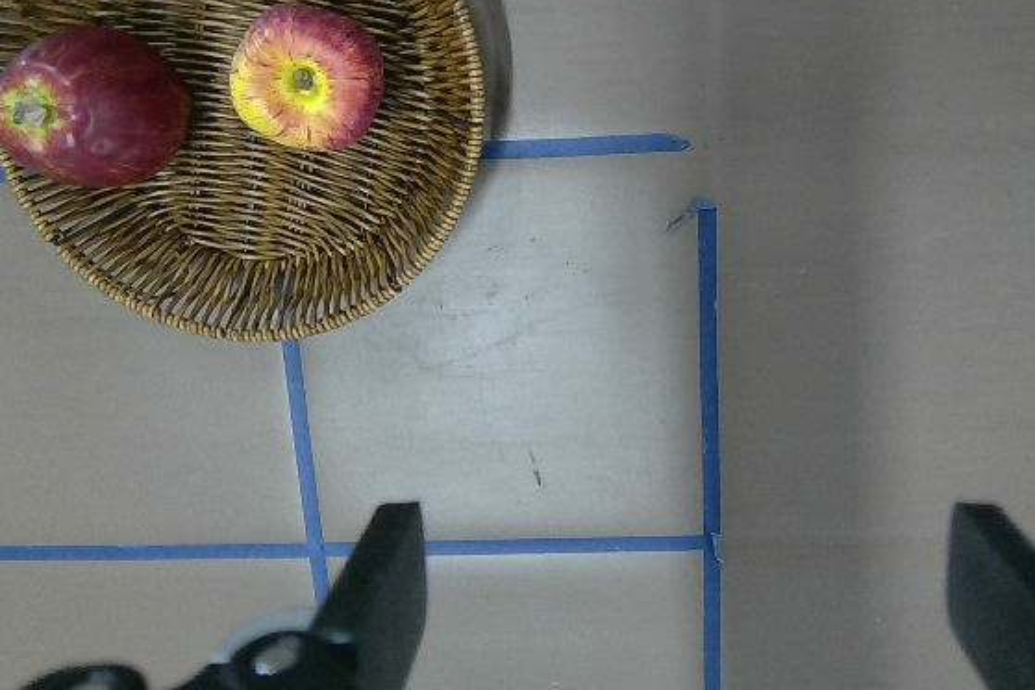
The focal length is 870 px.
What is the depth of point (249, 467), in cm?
52.5
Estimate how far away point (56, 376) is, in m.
0.513
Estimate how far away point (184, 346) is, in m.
0.505
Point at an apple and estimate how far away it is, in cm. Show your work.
Position in the image: (306, 69)
Edge pixels: (283, 143), (332, 11)
Size in pixels = √((332 − 283)² + (143 − 11)²) = 141 px
Actual size ≈ 6.6 cm
Distance from the camera = focal length × actual size ÷ size in pixels = 870 × 6.6 ÷ 141 = 40.7 cm
